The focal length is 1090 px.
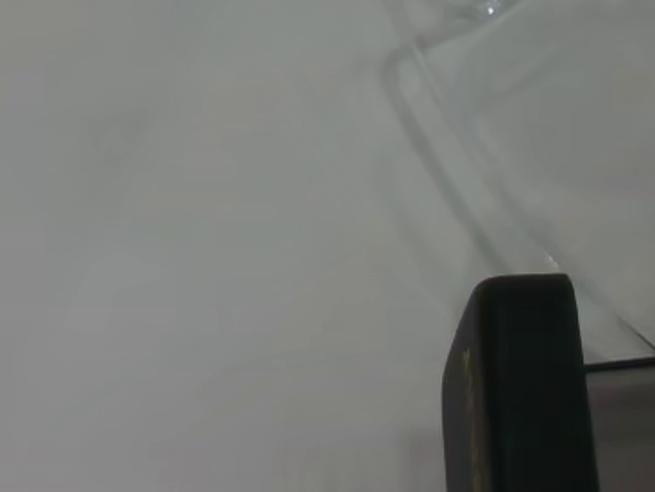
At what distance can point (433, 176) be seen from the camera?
0.341 meters

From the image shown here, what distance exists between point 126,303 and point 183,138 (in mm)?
61

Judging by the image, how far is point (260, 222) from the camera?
1.173 ft

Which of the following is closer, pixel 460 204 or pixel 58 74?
pixel 460 204

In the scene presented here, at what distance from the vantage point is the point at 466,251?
32.8 centimetres

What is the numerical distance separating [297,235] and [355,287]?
0.087 ft

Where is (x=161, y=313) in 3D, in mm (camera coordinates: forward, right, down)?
(360, -55, 23)

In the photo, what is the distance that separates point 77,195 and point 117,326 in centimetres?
5.6

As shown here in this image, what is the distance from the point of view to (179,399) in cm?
34.9

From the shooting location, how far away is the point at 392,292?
33.5 centimetres

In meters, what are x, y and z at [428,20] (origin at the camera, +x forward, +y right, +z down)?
(0.358, 0.033, -0.074)

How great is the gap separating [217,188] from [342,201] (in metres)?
0.045

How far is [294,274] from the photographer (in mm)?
350

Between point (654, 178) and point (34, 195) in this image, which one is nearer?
point (654, 178)

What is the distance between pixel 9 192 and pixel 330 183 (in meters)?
0.133

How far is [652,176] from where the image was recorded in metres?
0.314

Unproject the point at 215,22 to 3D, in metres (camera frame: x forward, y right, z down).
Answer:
(0.390, -0.040, -0.081)

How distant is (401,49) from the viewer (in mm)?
356

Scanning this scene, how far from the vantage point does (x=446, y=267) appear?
0.329m

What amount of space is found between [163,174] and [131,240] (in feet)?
0.084

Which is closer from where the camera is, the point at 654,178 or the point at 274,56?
the point at 654,178
